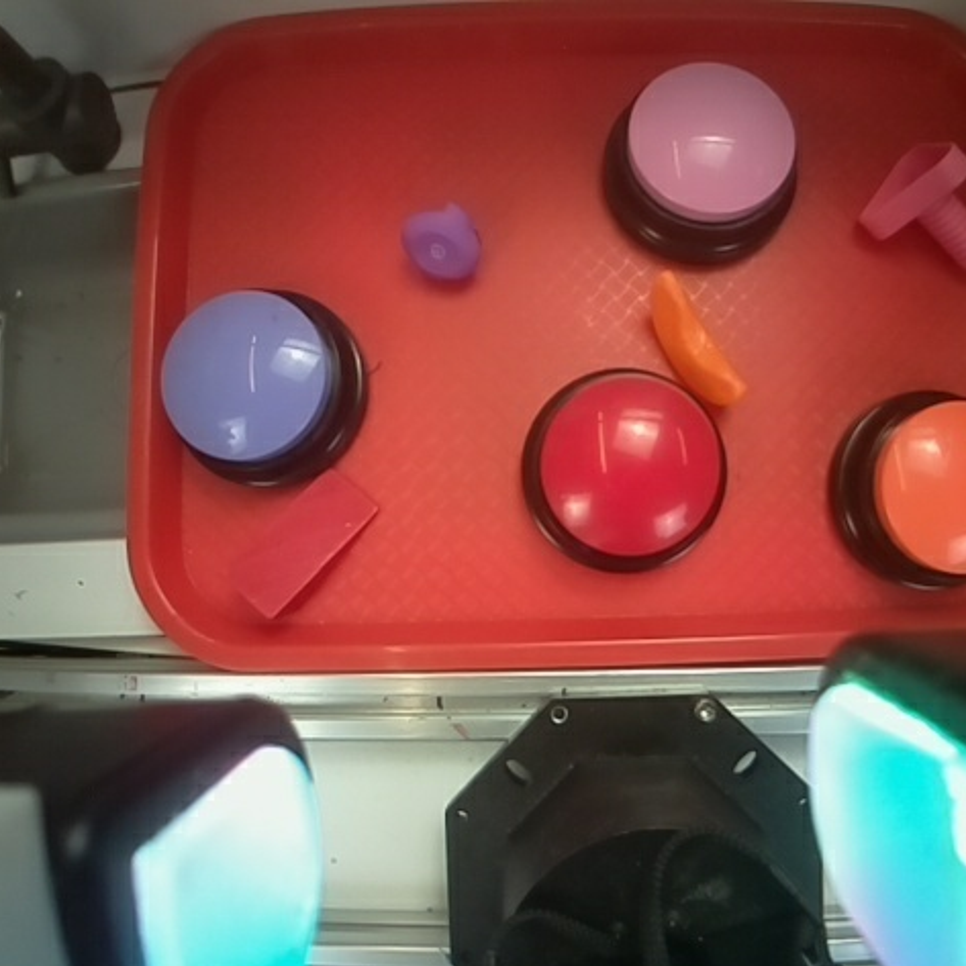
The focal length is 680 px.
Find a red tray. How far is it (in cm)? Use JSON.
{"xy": [568, 60], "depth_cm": 31.2}
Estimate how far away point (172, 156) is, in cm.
29.6
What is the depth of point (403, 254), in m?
0.30
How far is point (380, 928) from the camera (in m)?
0.28
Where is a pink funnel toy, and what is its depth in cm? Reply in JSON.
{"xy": [926, 199], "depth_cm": 27.5}
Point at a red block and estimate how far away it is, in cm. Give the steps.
Location: (303, 544)
Endpoints: (247, 603), (356, 484)
Size in pixels = sqrt((356 - 247)^2 + (603 - 484)^2) = 161 px
Real size ≈ 6.9 cm
Depth = focal length * real size / size in pixels = 680 * 6.9 / 161 = 29.1 cm
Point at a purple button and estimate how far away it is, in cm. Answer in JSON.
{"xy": [258, 380], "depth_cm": 26.7}
